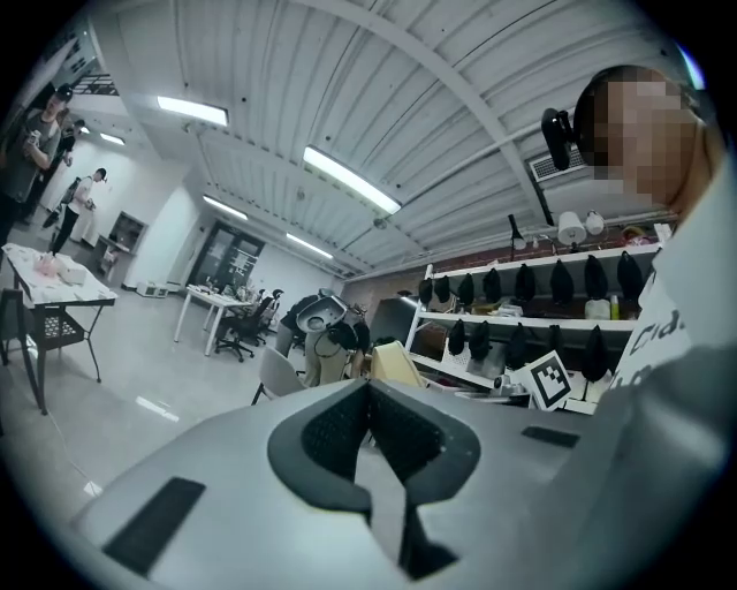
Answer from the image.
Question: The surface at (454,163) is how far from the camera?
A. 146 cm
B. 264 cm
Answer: A. 146 cm

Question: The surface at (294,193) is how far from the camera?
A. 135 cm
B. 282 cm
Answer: B. 282 cm

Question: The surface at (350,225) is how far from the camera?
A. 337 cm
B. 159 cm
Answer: A. 337 cm

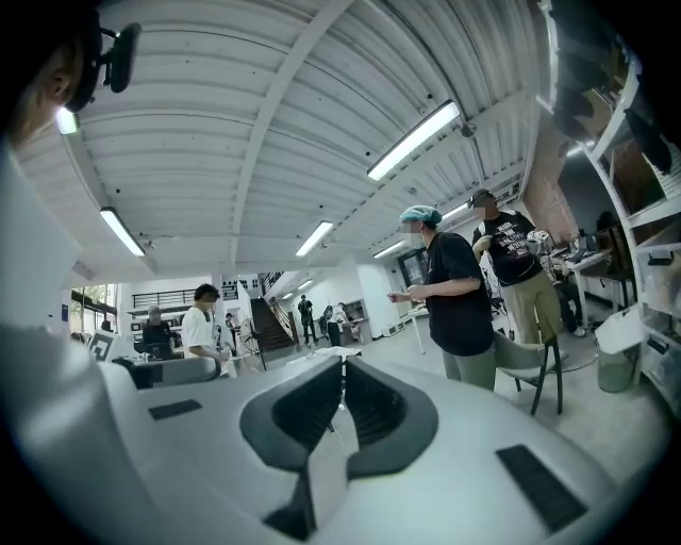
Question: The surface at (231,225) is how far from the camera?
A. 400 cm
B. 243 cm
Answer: B. 243 cm

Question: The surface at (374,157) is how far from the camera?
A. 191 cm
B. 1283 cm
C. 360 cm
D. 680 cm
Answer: A. 191 cm

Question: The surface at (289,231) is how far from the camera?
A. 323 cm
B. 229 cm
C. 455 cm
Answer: A. 323 cm

